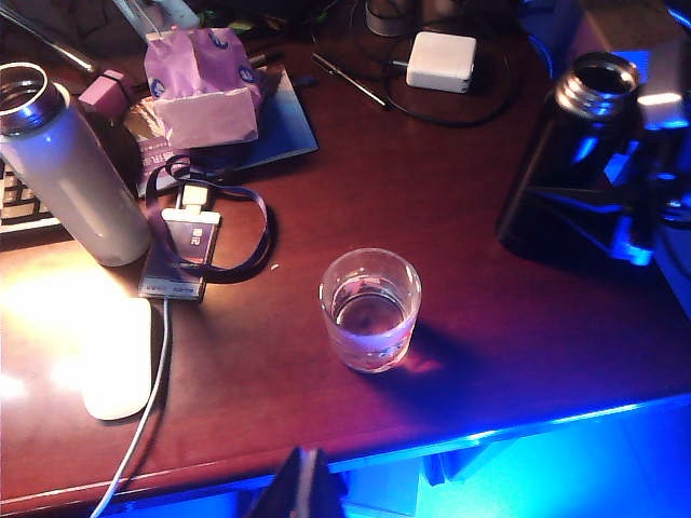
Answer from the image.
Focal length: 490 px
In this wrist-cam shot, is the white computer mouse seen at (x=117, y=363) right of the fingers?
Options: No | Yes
No

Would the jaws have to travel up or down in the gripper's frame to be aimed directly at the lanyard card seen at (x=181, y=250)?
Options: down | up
down

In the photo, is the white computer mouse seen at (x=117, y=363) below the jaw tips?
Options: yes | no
no

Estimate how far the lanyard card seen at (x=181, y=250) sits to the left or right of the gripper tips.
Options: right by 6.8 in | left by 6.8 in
left by 6.8 in

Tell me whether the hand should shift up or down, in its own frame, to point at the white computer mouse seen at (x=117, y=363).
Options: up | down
down

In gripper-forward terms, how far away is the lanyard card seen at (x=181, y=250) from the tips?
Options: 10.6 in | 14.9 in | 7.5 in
14.9 in

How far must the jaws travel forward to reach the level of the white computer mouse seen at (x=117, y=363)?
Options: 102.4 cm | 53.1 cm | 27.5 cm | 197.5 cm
27.5 cm

